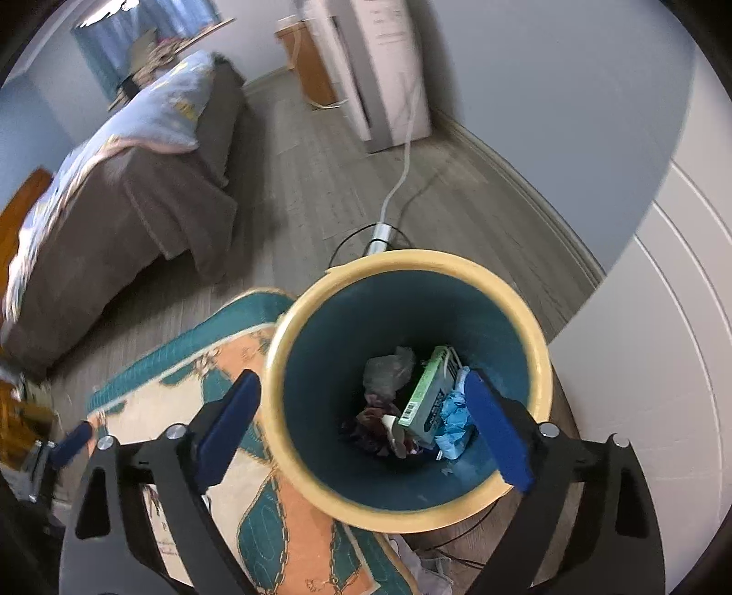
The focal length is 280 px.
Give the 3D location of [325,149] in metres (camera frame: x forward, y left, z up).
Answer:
(0.935, 0.137, 0.556)

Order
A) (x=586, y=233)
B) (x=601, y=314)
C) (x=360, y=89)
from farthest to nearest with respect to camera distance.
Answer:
(x=360, y=89) → (x=586, y=233) → (x=601, y=314)

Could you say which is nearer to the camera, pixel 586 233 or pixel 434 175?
pixel 586 233

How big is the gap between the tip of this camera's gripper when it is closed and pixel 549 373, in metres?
0.164

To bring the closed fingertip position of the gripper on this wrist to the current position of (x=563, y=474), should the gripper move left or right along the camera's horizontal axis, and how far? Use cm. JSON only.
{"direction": "right", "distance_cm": 5.1}

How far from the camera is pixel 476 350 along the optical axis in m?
0.336

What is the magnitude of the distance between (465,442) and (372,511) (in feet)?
0.745

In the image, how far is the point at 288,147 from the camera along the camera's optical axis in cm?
103.6

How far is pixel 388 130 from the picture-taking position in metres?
0.780

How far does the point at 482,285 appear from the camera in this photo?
0.808ft

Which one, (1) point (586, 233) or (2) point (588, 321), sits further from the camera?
(1) point (586, 233)

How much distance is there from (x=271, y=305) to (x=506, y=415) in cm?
31.3

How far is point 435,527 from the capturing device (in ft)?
0.506

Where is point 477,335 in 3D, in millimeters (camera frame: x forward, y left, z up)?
(308, -135, -42)

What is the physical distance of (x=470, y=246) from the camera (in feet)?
1.899

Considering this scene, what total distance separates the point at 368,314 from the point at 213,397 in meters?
0.212

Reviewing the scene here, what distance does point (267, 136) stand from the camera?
1176 mm

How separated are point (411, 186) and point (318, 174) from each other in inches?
13.01

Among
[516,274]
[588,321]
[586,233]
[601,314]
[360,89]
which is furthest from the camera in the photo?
[360,89]

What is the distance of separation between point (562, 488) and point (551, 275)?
22.70 inches

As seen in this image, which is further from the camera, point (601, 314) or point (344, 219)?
point (344, 219)

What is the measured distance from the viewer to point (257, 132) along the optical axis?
4.133ft

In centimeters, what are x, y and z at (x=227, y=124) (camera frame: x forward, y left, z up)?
(104.6, 65.2, 84.4)

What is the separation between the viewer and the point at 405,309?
1.074 feet

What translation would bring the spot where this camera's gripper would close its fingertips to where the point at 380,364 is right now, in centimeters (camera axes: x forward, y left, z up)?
(27.8, -2.5, -5.9)

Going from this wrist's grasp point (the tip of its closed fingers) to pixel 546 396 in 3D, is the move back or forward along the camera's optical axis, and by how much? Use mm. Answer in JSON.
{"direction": "forward", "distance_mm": 50}

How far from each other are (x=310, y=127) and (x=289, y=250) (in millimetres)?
758
